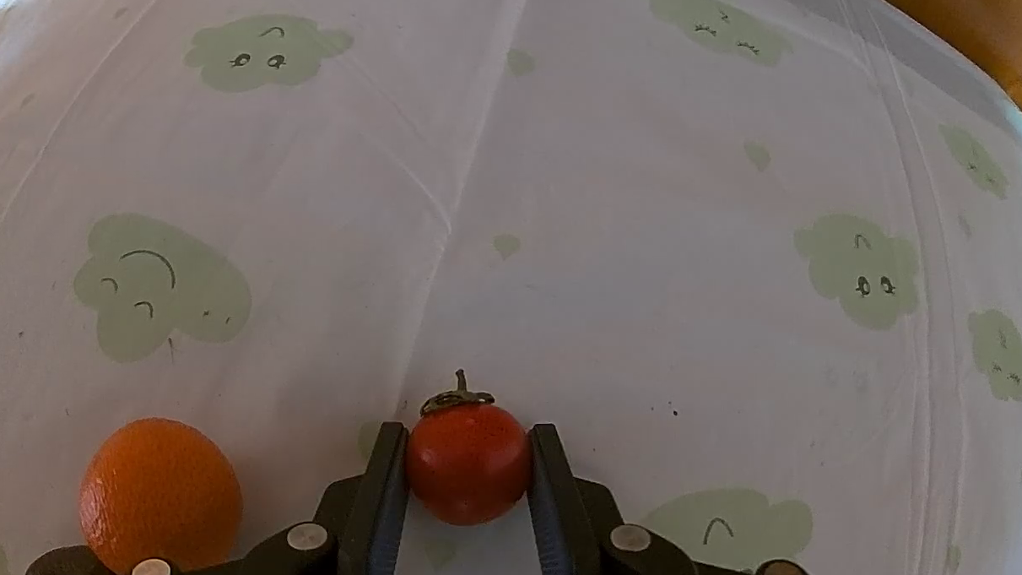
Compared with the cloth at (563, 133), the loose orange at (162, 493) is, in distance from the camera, closer.
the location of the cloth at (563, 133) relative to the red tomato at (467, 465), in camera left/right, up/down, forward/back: 0.031 m to the right, 0.089 m up and 0.054 m forward
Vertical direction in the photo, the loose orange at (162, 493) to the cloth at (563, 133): up.
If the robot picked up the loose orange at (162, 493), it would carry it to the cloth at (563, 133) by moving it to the right in the frame.
